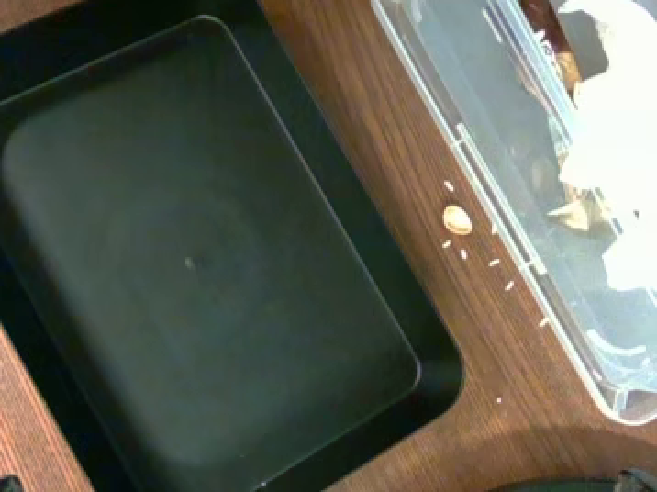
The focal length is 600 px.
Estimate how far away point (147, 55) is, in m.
0.339
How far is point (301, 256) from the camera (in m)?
0.343
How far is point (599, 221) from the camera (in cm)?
34.4
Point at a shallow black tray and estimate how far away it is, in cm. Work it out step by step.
Position in the image: (226, 331)
Edge pixels: (44, 18), (317, 490)
Span in the image = √((317 - 44)² + (490 - 18)²) = 545 px
Real span ≈ 28.0 cm
Depth = focal length · real span / span in the image = 600 · 28.0 / 545 = 30.8 cm
